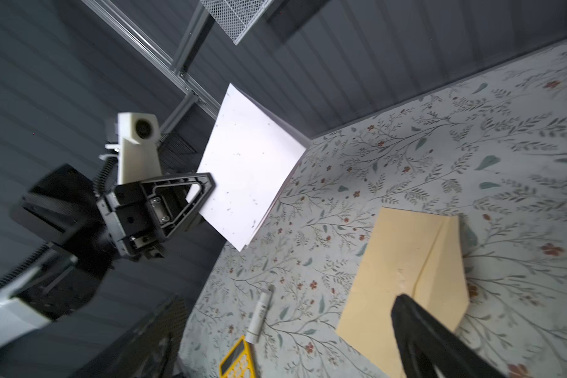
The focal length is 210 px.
**Measuring x from the photo's centre, increasing to the left, is the envelope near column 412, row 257's horizontal error negative or positive?**
negative

**If a marble started at the floral-print table cover near column 487, row 152 and rolled straight toward the left edge of the photo, would it cross the photo's centre line?**
yes

**To centre the envelope in the next shot, should the wrist yaw left or right?**
right

